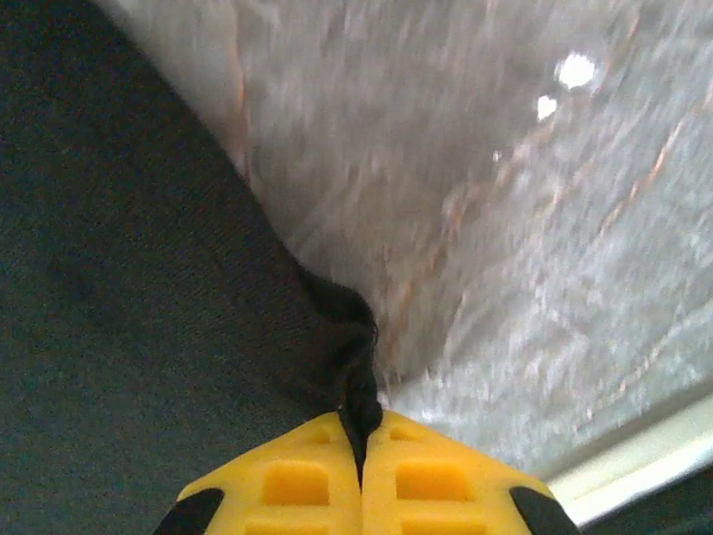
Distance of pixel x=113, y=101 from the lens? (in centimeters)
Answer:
roughly 6.8 cm
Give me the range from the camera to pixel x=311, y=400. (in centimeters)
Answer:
roughly 9.7 cm
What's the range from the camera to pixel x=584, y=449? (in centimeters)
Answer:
roughly 11.5 cm
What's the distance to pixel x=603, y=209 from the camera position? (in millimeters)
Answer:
roughly 79 mm
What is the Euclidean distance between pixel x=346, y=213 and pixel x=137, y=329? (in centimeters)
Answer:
roughly 4.6 cm
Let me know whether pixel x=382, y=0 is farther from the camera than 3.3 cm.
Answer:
yes
